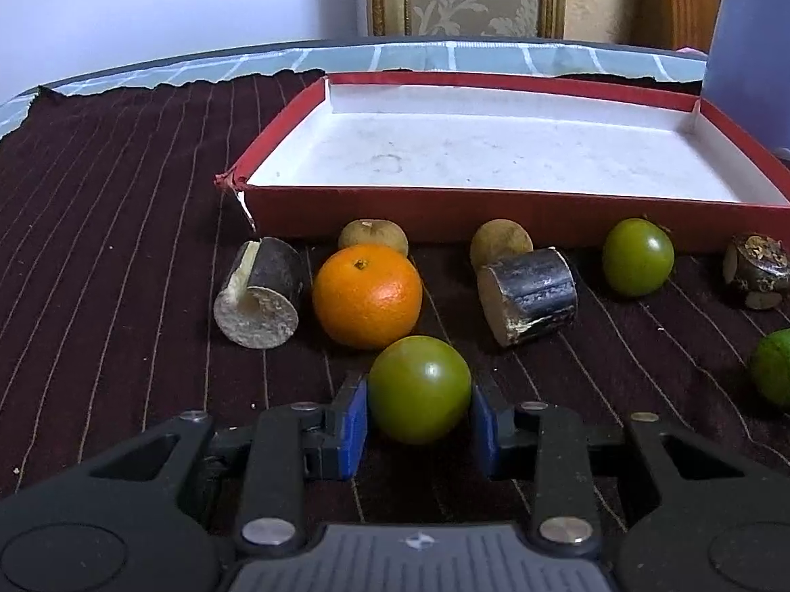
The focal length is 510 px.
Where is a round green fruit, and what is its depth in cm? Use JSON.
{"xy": [421, 390], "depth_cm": 13.5}
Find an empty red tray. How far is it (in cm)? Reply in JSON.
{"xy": [492, 211], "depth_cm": 22.8}
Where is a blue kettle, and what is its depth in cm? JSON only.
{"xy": [789, 35], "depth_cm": 31.3}
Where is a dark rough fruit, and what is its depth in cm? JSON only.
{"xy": [759, 272], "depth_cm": 20.0}
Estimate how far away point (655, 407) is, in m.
0.168
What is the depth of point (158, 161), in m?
0.347
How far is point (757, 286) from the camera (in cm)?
20.0
